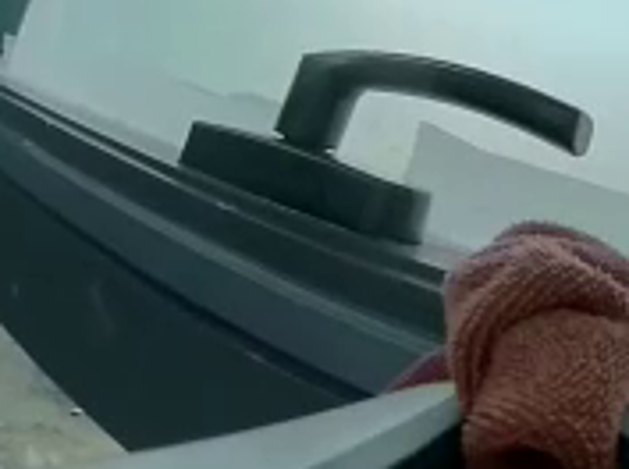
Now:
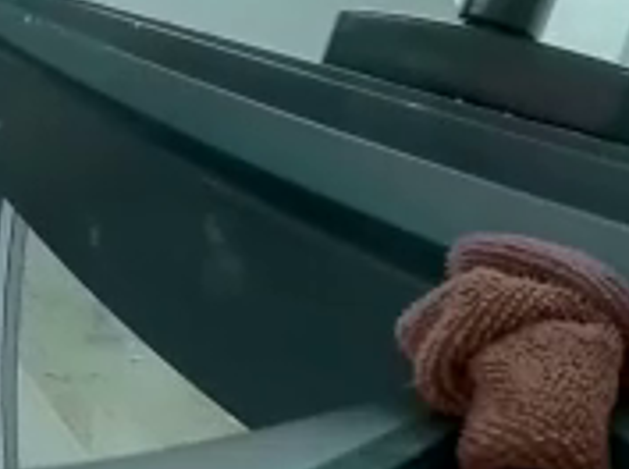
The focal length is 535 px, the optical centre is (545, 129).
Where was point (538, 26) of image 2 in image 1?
[333, 141]
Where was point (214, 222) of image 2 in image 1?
[97, 286]
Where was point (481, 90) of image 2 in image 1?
[283, 192]
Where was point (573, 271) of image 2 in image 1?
moved
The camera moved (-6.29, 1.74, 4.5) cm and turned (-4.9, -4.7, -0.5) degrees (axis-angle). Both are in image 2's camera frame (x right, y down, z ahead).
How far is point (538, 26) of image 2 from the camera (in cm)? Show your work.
In image 1: (333, 141)
Lens distortion: too large to triangulate
Estimated depth ≈ 15.9 cm
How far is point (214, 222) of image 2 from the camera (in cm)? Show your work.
In image 1: (97, 286)
Lens distortion: too large to triangulate
Estimated depth ≈ 14.2 cm
